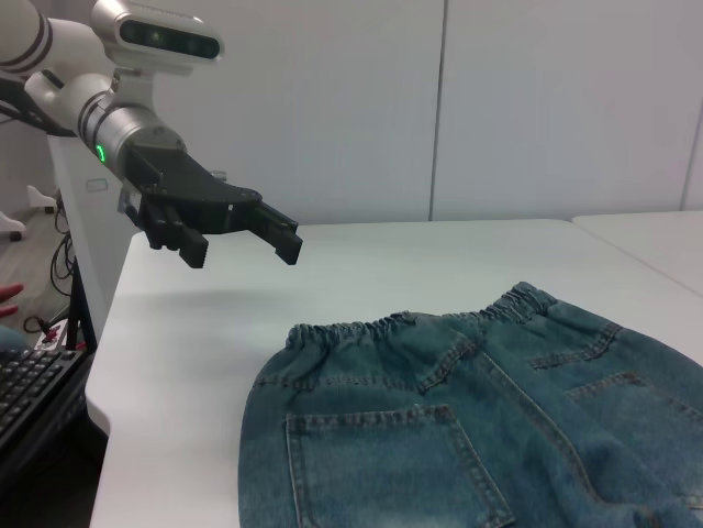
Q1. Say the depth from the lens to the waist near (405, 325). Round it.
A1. ~54 centimetres

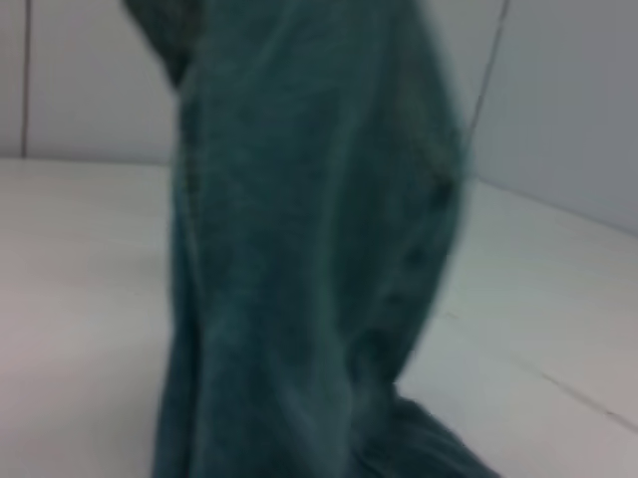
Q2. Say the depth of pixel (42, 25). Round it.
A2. ~62 centimetres

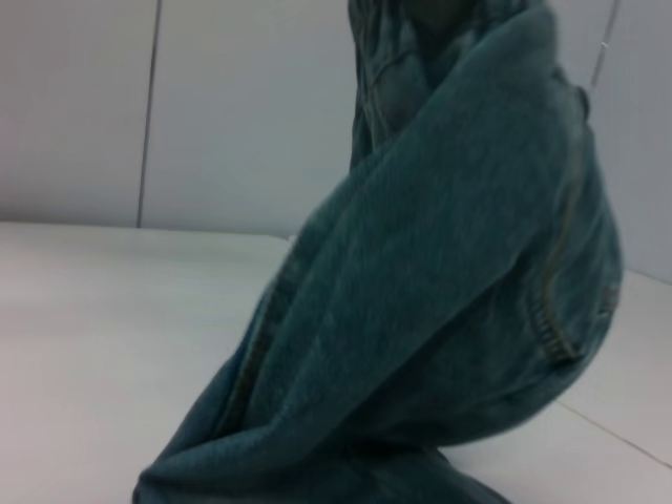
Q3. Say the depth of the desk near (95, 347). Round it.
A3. ~45 centimetres

